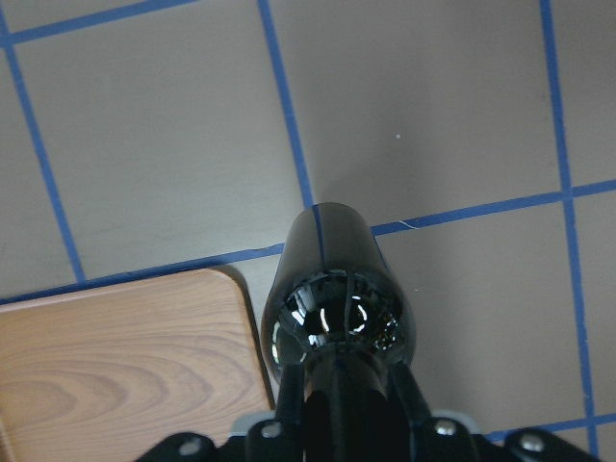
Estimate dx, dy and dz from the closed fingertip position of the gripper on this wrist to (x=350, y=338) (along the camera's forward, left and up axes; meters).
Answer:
(0.025, -0.004, 0.013)

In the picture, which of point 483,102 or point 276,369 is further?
point 483,102

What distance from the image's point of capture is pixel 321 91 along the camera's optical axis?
420 mm

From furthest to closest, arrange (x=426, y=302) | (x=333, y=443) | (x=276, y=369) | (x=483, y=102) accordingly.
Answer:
1. (x=426, y=302)
2. (x=483, y=102)
3. (x=276, y=369)
4. (x=333, y=443)

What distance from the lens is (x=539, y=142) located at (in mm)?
420

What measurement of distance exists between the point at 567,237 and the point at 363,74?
254 mm

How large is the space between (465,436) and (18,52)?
498mm

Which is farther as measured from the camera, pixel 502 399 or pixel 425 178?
pixel 502 399

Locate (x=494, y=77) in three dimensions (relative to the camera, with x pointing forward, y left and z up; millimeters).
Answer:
(411, -168, 141)

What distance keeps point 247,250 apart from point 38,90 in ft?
0.834

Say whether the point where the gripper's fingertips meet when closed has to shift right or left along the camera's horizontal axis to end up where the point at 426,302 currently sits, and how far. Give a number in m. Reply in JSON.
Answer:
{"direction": "right", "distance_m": 0.104}

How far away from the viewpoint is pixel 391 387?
14.9 centimetres

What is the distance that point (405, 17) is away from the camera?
40.5cm

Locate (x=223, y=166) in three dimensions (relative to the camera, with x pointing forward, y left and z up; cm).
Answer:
(43.5, 8.6, 6.3)

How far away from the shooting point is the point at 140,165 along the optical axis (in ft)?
1.436

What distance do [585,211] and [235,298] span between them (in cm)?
35.6

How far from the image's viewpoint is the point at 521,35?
404 millimetres

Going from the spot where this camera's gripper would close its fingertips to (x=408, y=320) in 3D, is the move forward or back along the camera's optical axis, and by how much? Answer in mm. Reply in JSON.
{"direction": "forward", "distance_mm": 49}

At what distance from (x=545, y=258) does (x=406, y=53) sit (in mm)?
240

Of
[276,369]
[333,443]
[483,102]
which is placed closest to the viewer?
[333,443]

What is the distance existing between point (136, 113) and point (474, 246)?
13.95 inches

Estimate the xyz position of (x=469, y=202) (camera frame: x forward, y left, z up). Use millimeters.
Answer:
(432, -152, 27)

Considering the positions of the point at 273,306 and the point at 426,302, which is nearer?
the point at 273,306

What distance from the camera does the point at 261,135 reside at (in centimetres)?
42.9

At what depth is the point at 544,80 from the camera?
41.0 cm

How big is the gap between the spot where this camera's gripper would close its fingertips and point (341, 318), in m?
0.036

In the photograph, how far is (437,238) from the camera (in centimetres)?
44.0
